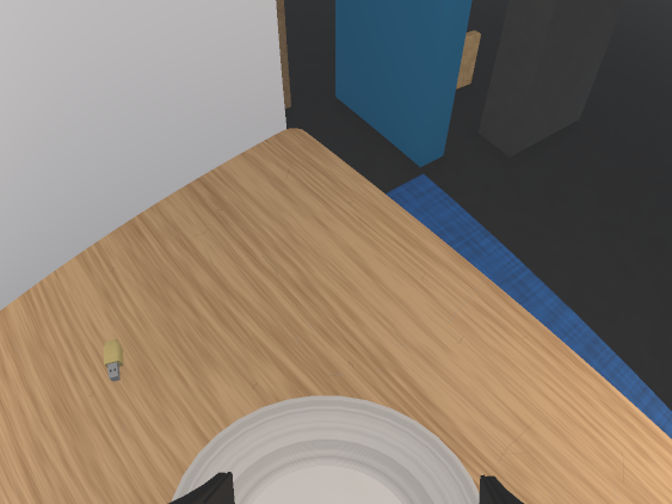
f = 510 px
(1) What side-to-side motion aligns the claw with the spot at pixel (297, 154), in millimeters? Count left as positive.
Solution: 78
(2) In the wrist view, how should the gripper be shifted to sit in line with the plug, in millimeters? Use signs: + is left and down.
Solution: [196, -11]
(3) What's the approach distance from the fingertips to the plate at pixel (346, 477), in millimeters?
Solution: 171
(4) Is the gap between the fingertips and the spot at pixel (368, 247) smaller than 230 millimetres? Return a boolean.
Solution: False
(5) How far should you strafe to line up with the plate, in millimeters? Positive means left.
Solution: 17
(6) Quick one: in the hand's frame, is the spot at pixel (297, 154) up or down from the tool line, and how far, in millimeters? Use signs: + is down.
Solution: -196
